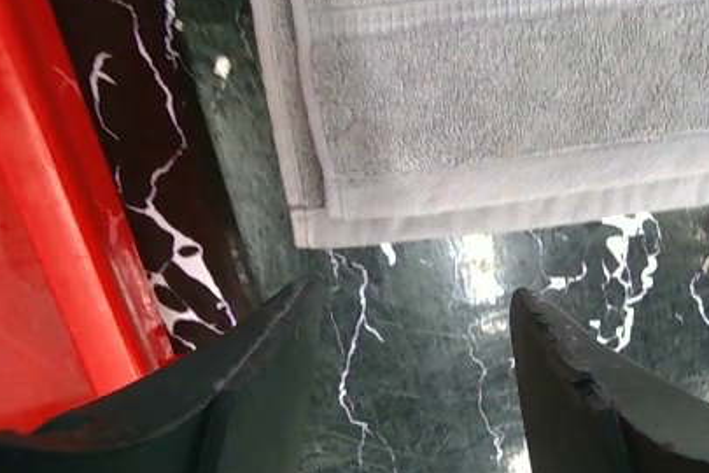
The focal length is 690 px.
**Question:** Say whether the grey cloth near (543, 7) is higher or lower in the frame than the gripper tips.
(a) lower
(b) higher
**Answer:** b

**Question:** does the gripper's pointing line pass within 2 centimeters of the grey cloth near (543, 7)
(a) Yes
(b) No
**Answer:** b

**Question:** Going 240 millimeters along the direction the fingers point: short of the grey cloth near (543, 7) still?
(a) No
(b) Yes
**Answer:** a

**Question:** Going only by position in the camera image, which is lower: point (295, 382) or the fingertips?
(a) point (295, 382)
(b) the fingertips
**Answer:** a

